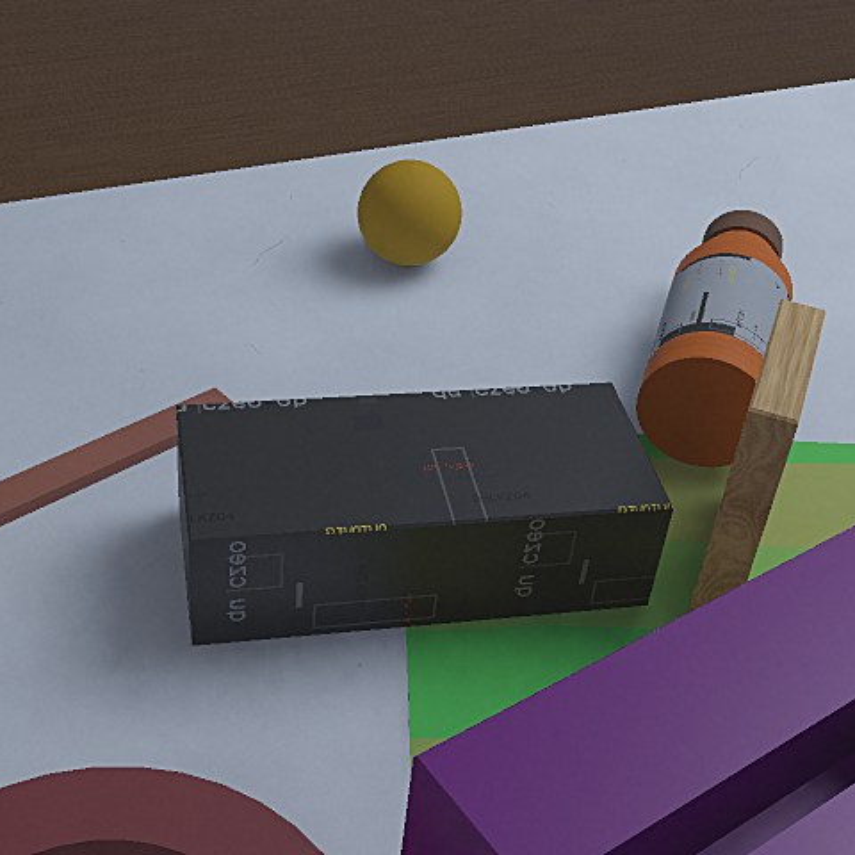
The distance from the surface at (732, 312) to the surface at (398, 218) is 13 cm.
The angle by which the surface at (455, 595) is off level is 90 deg.
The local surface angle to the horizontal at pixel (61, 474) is 1 deg.
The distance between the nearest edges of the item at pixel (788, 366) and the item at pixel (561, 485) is 1 cm.
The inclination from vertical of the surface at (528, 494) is 90 deg.
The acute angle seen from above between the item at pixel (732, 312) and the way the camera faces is 13 deg.
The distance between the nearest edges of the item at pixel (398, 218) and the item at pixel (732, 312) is 8 cm.
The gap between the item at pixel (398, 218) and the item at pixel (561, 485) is 12 cm.
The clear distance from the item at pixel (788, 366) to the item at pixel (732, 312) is 1 cm.
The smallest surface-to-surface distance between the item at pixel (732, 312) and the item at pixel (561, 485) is 2 cm.
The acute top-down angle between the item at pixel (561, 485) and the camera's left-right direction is 11 deg.
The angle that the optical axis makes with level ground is 39 deg.
